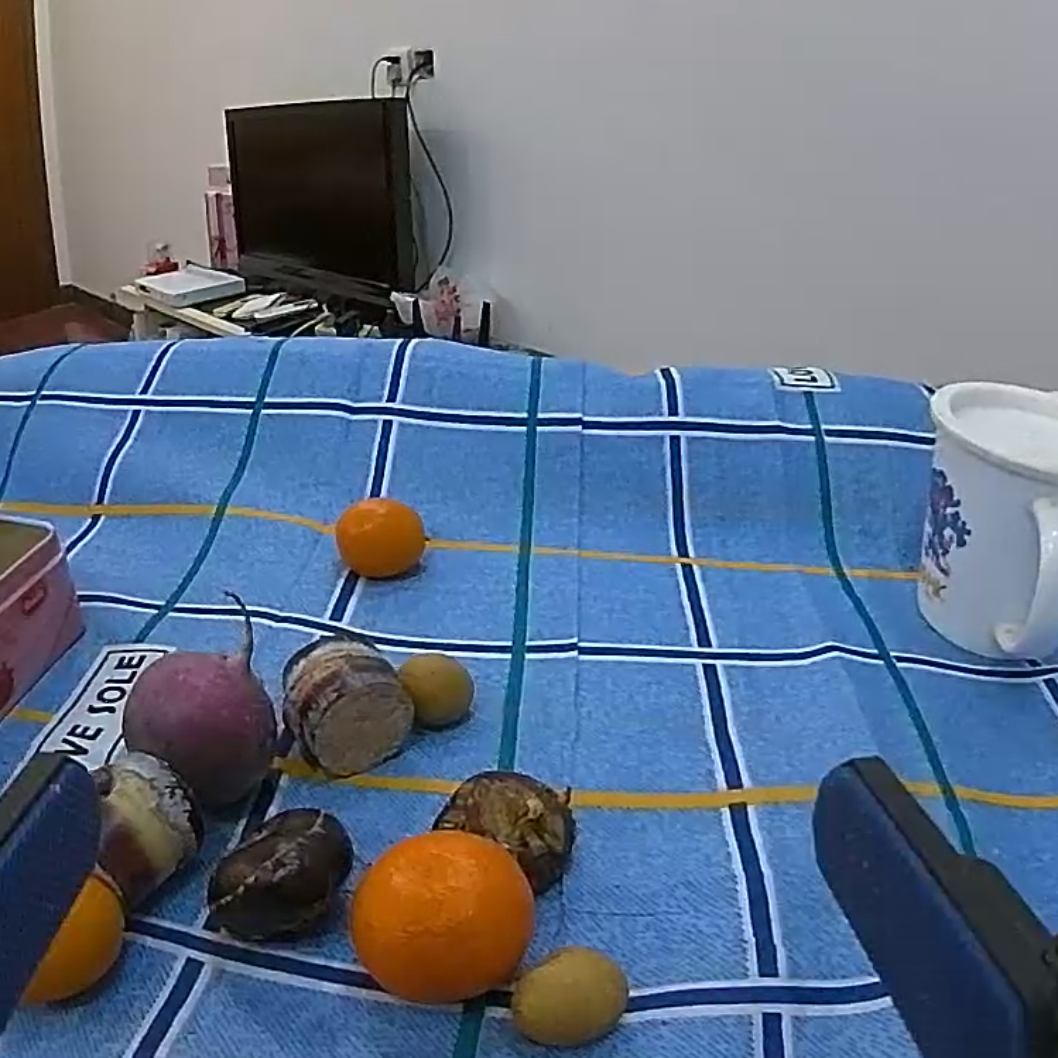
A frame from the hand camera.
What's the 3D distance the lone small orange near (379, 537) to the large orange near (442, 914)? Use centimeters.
Approximately 21.5 centimeters
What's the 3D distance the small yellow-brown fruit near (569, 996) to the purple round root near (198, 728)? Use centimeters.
Approximately 13.2 centimeters
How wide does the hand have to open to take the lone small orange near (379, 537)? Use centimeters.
Approximately 4.1 centimeters
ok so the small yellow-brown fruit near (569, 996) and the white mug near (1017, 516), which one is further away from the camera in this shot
The white mug
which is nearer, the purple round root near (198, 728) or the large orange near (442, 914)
The large orange
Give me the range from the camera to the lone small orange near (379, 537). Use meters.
Approximately 0.388 meters
